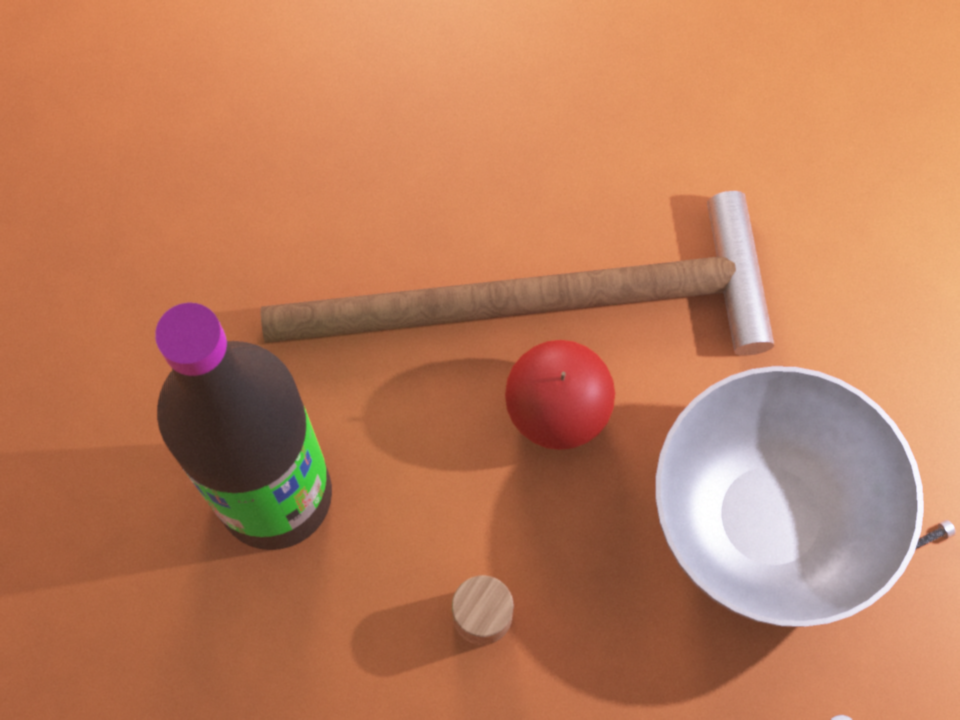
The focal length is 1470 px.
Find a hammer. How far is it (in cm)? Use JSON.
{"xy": [559, 292], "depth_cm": 98.1}
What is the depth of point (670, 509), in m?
0.924
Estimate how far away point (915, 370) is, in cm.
98.9
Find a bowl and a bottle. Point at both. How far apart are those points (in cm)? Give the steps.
Bowl: pixel (788, 496), depth ≈ 95.6 cm
Bottle: pixel (240, 431), depth ≈ 75.0 cm
Offset across the image ≈ 32.7 cm
Depth offset = 95.6 − 75.0 = 20.6 cm
Total distance = √(offset across the image² + depth offset²) = √(32.7² + 20.6²) = 38.6 cm
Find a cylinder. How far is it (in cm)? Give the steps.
Location: (482, 610)
Opposite edges: (482, 575), (482, 644)
Apparent size = 644 − 575 = 69 px
Actual size ≈ 4.2 cm
Distance from the camera = focal length × actual size ÷ apparent size = 1470 × 4.2 ÷ 69 = 89.5 cm
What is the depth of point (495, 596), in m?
0.903
